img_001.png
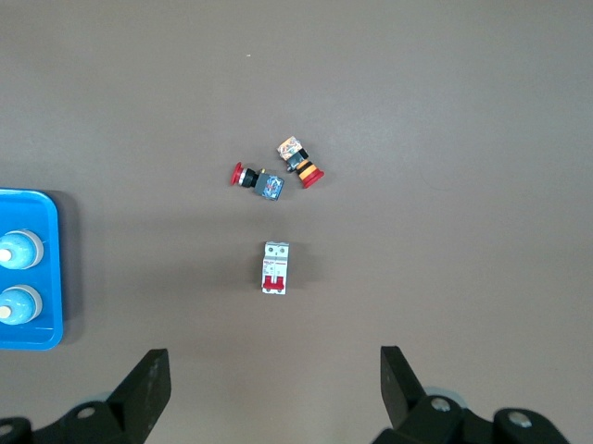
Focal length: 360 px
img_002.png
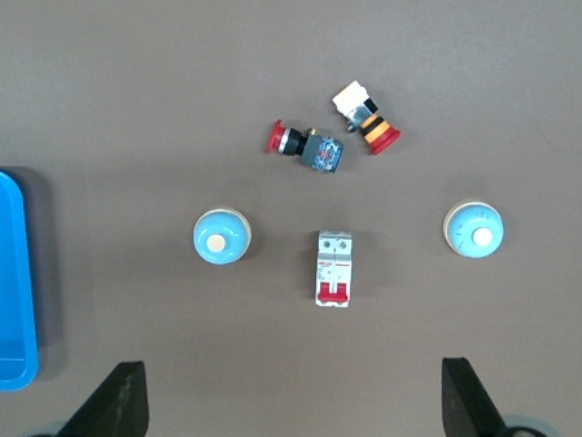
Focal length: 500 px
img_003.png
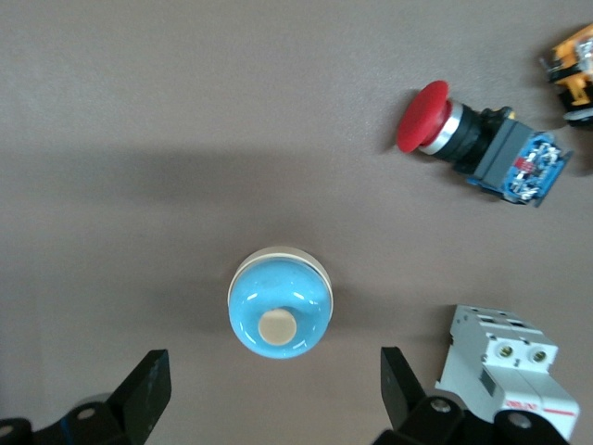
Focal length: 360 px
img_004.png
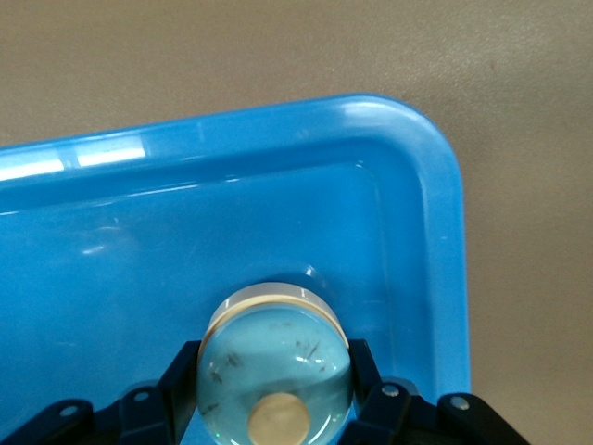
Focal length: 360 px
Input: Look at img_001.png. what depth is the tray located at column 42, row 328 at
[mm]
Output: 599 millimetres
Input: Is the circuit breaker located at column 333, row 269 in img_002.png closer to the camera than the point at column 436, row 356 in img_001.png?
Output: yep
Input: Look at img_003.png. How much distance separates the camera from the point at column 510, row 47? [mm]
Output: 190 millimetres
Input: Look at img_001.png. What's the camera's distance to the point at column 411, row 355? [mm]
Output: 617 millimetres
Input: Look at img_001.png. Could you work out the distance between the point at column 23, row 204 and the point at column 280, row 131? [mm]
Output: 433 millimetres
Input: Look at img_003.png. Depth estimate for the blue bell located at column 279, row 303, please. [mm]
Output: 189 millimetres
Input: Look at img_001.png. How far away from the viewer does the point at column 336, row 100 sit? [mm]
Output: 555 millimetres
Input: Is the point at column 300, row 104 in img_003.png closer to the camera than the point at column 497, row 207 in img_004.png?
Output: nope
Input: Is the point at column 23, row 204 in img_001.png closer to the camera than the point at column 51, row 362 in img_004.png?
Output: nope
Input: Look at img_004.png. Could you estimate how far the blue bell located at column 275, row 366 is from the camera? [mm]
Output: 117 millimetres
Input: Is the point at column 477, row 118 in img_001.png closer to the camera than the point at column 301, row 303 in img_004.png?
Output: nope
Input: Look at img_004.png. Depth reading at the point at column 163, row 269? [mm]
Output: 162 millimetres
